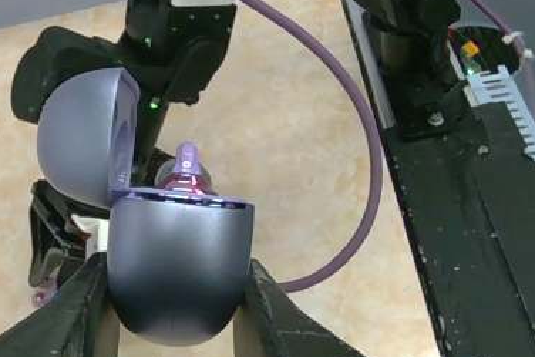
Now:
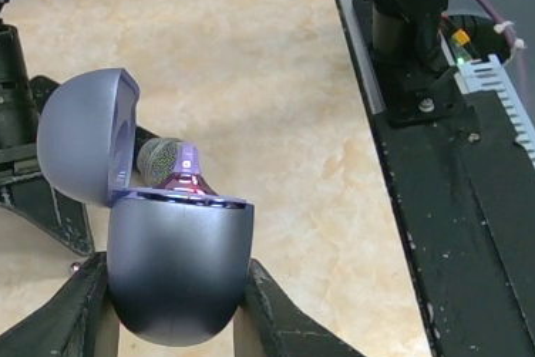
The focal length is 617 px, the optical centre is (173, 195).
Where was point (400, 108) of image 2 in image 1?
[410, 123]
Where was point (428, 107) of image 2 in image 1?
[438, 121]
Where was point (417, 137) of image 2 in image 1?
[427, 151]
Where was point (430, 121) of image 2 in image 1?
[440, 135]
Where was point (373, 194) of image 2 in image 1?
[385, 209]
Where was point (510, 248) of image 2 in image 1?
[519, 259]
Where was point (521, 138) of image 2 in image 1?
[530, 149]
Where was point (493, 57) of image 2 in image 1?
[502, 68]
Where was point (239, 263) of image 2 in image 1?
on the gripper
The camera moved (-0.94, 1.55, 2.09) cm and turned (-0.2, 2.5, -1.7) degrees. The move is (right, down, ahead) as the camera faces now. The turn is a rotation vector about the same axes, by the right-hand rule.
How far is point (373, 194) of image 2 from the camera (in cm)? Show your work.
Same point in image 1: (385, 209)
Lens distortion: small
With the camera's turn undone = (385, 209) rotated by (0.2, -2.5, 1.7) degrees = (355, 212)
Parallax in x = 355 - 373 = -18 px
Pixels from centre = 355 - 173 = 182 px
Depth = (focal length × move right - pixels from centre × move ahead) / parallax = (617 × (-0.94) - 182 × 2.09) / (-18) = (-579.98 - 380.38) / (-18) = -960.36 / (-18) = 53.4 cm
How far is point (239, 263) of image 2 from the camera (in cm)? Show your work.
Same point in image 1: it moves with the camera, so can't triangulate
Estimated depth ≈ 11.2 cm
